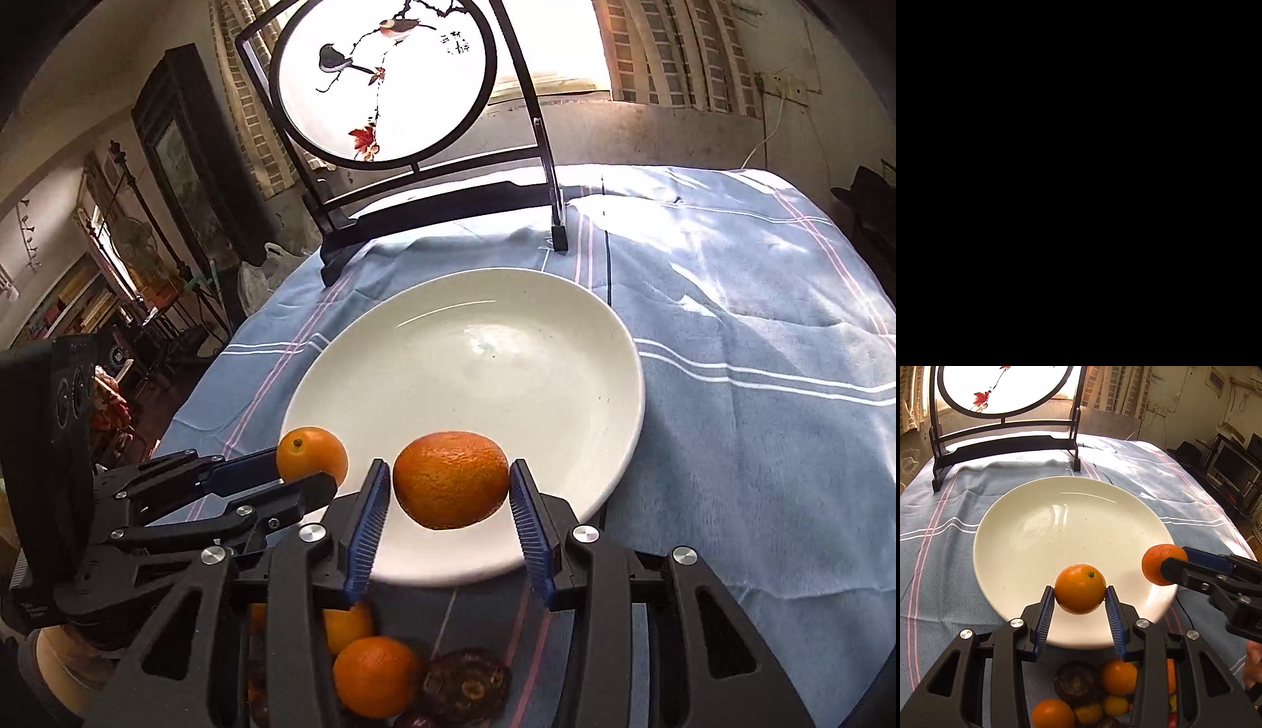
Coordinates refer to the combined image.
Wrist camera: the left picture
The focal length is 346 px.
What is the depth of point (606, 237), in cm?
34.5
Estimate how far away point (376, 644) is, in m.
0.122
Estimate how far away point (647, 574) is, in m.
0.062
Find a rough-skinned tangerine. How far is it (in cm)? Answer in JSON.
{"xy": [451, 479], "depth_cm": 10.7}
